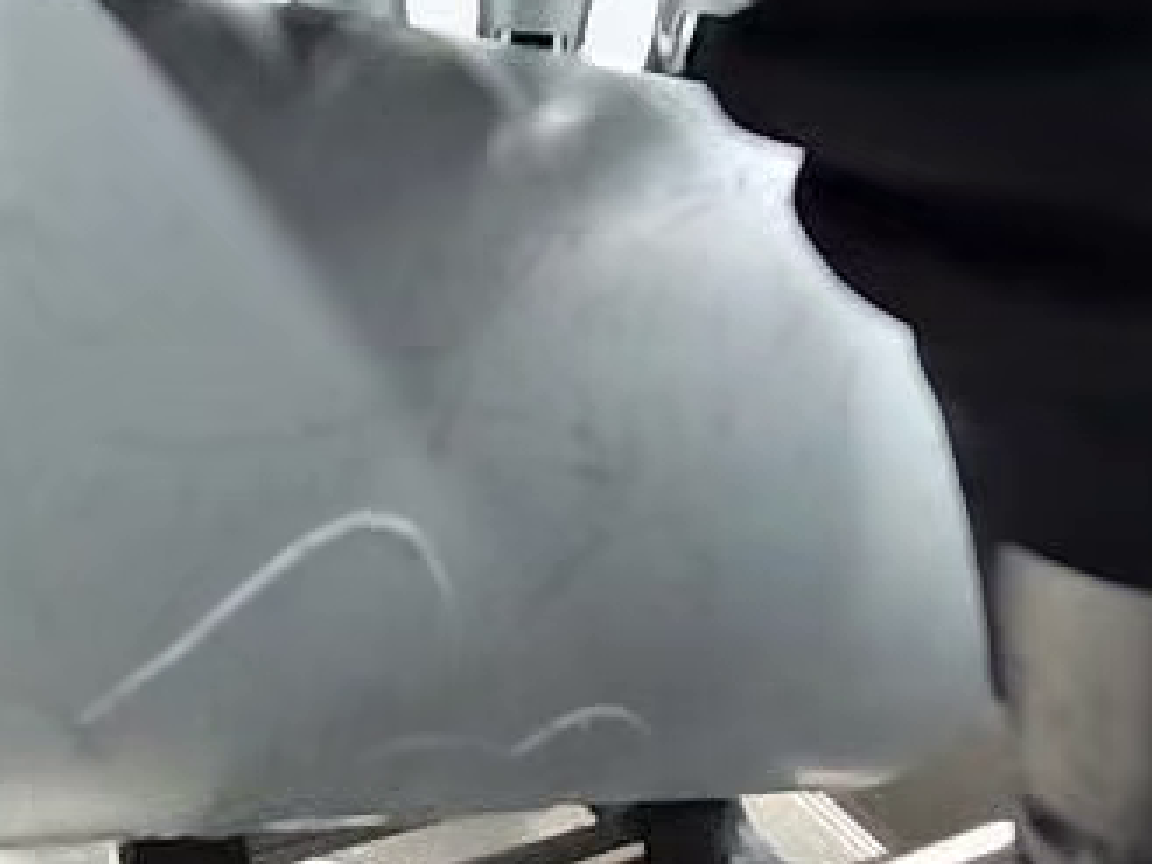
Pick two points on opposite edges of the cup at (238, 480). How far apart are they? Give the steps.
Real size ≈ 7.2 cm
Endpoints: (238, 8), (238, 834)
Size in pixels = 834 - 8 = 826 px
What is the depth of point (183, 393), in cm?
7.8
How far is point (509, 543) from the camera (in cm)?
8.7
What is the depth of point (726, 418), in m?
0.094
